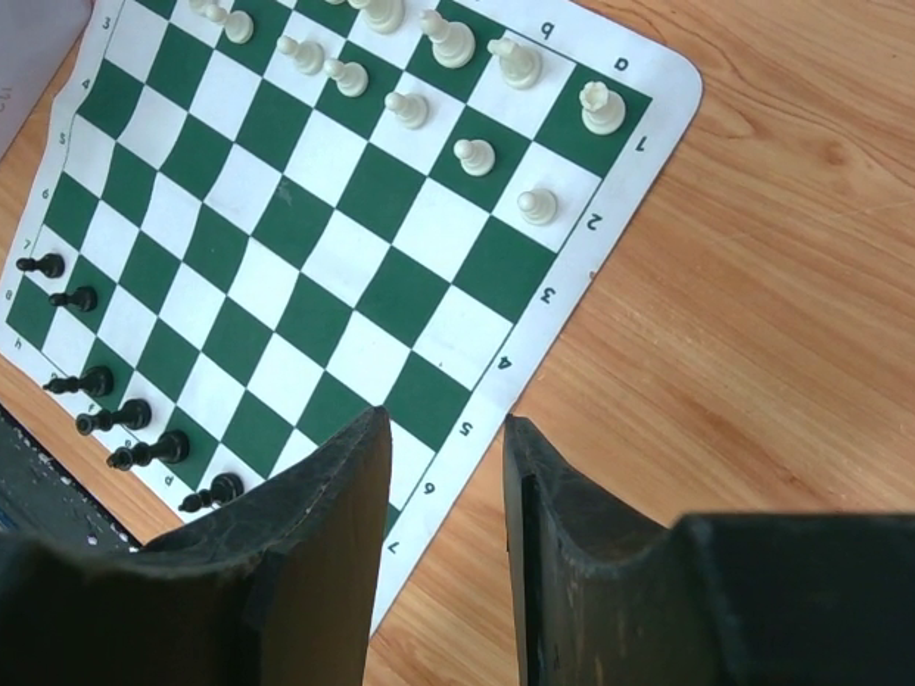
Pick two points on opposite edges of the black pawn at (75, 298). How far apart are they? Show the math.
Real size ≈ 2.8 cm
Edge pixels: (49, 298), (96, 298)
Apparent size = 96 - 49 = 47 px
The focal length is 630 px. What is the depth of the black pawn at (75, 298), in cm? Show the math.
Distance = focal length · real size / apparent size = 630 · 2.8 / 47 = 37.5 cm
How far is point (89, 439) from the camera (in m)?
0.396
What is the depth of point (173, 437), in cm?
35.9
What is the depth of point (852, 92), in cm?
23.6
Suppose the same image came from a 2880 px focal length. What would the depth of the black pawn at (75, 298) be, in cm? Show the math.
Distance = focal length · real size / apparent size = 2880 · 2.8 / 47 = 171.6 cm
